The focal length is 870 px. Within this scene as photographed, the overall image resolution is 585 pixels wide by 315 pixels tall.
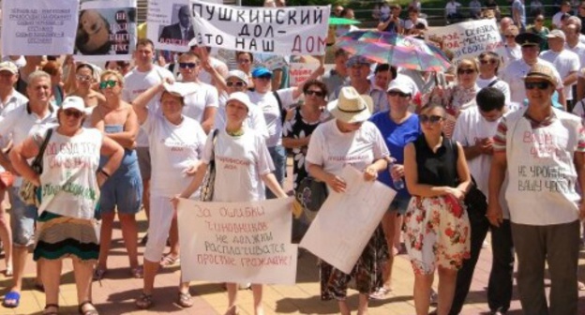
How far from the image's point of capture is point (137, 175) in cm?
782

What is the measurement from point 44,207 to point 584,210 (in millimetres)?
3832

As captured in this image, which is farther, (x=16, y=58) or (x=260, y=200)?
(x=16, y=58)

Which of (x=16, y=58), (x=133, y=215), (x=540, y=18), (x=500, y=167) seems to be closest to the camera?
(x=500, y=167)

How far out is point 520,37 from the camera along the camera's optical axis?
1020 centimetres

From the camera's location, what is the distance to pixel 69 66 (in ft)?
28.9

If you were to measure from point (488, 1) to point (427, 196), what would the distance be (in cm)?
2677

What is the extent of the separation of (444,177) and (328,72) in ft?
11.1

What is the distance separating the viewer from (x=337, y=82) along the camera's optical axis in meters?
8.63

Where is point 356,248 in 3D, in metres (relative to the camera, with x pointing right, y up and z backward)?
(0.46, -0.65, -6.19)

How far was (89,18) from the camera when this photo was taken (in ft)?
30.0

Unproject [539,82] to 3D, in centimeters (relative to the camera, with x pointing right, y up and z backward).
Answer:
(166, 51, -584)

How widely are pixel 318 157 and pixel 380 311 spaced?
4.70 feet

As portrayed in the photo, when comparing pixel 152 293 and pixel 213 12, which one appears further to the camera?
pixel 213 12

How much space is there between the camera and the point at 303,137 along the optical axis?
7918 millimetres

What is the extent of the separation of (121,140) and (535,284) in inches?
140

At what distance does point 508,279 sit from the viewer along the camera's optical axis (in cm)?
655

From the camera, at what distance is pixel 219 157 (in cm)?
643

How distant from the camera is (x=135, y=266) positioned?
7883 millimetres

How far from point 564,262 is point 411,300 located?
1562 mm

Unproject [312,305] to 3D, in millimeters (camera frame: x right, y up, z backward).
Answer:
(164, -1201, -7082)

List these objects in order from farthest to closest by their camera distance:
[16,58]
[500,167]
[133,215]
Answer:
[16,58], [133,215], [500,167]

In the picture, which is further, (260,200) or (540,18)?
(540,18)
